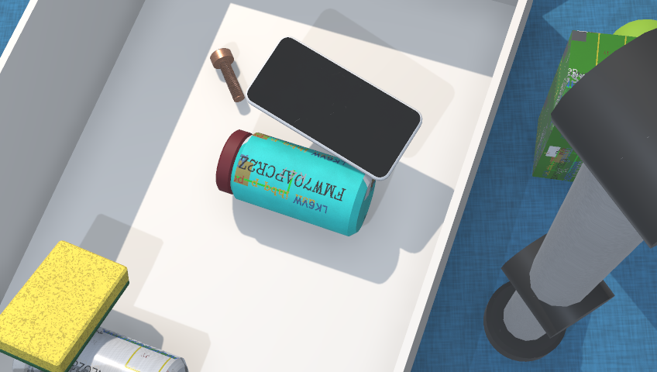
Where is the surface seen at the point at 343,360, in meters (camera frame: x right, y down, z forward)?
(0.014, 0.160, 0.754)

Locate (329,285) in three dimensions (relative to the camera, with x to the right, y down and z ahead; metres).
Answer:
(0.001, 0.094, 0.777)

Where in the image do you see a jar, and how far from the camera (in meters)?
[294,181], 0.743 meters

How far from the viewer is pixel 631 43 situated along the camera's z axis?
27.4 cm

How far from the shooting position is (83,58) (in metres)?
0.807

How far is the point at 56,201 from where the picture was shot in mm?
829

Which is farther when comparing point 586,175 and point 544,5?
point 544,5

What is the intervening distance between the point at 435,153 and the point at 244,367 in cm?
27.4

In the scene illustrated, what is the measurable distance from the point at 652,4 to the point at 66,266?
0.626 m

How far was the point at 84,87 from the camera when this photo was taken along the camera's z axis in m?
0.826

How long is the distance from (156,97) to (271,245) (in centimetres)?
20.3

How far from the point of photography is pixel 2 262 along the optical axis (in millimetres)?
782

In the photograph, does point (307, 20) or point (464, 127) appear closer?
point (464, 127)

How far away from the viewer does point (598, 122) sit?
0.913 feet

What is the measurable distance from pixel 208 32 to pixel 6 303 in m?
0.340

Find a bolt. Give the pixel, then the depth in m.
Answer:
(225,63), 0.841 m

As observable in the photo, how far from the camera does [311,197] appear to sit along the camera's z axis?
74.0cm

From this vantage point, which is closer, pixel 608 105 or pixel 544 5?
pixel 608 105

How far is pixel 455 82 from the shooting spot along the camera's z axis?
82.9 centimetres

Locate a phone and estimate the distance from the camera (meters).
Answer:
(334, 108), 0.750 meters
